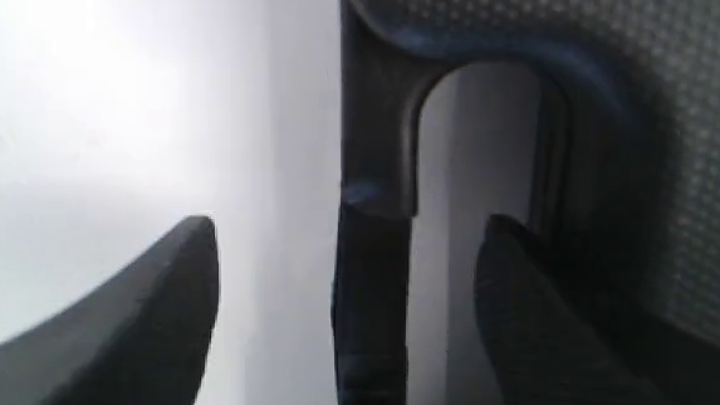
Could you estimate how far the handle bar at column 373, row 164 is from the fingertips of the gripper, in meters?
approx 0.027 m

